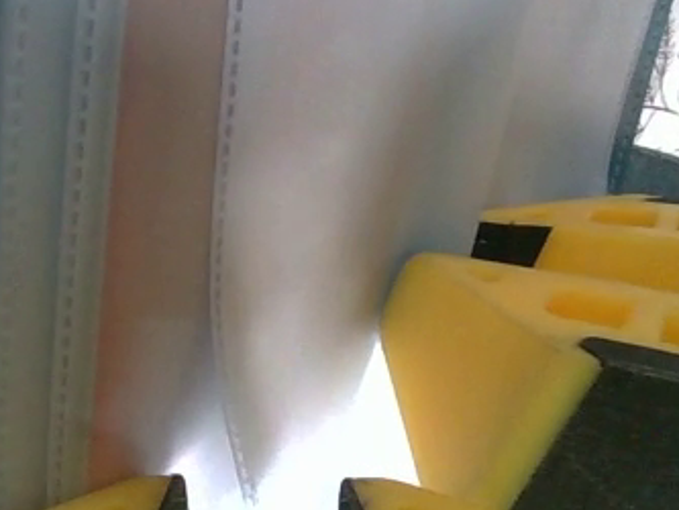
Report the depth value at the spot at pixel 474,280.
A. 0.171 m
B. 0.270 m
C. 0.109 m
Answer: C
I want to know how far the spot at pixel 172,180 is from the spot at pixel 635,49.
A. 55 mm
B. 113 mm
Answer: B
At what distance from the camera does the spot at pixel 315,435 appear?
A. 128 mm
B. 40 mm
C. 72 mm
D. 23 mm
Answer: A
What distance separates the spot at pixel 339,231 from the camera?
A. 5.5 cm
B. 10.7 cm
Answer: B
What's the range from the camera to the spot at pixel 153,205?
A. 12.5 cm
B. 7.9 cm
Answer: B
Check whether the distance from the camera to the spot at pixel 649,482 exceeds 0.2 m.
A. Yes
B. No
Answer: B
